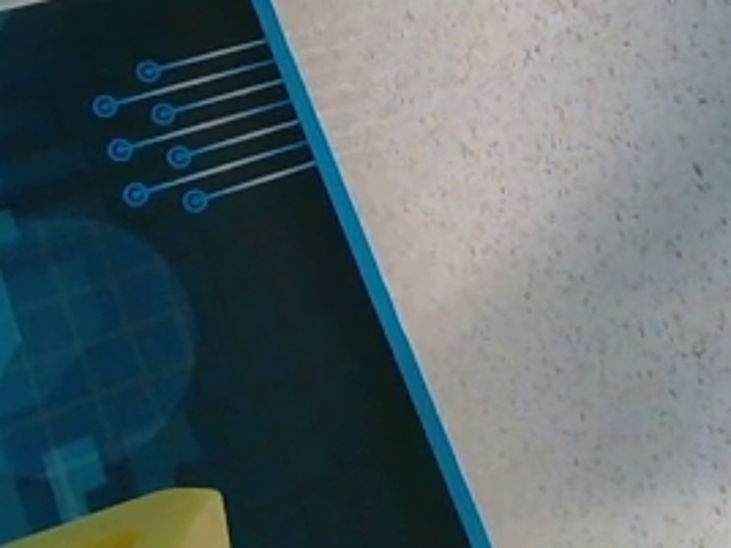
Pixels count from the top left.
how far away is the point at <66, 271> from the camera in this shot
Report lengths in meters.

~0.786 m.

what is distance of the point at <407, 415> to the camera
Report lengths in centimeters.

~80.8 cm.

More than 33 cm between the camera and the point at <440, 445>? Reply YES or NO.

YES.

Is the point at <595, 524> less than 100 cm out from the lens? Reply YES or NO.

YES.

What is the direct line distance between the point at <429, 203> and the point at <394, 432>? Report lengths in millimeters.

~245 mm.

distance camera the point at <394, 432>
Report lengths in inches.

~31.6 in.

